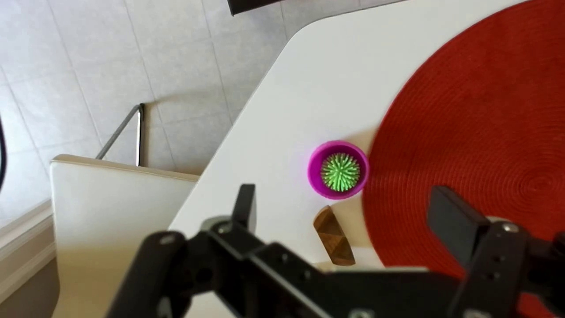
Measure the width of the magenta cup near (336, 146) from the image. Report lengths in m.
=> In reality, the magenta cup near (336, 146) is 0.057m wide.
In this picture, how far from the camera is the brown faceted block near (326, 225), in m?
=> The z-distance from the camera to the brown faceted block near (326, 225) is 0.348m.
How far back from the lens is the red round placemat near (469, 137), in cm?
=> The red round placemat near (469, 137) lies at roughly 32.5cm from the camera.
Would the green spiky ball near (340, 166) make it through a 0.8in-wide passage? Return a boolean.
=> false
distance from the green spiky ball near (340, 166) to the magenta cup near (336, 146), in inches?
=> The distance separating the green spiky ball near (340, 166) and the magenta cup near (336, 146) is roughly 0.8in.
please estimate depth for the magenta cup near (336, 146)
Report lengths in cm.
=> The depth of the magenta cup near (336, 146) is 30.7cm.
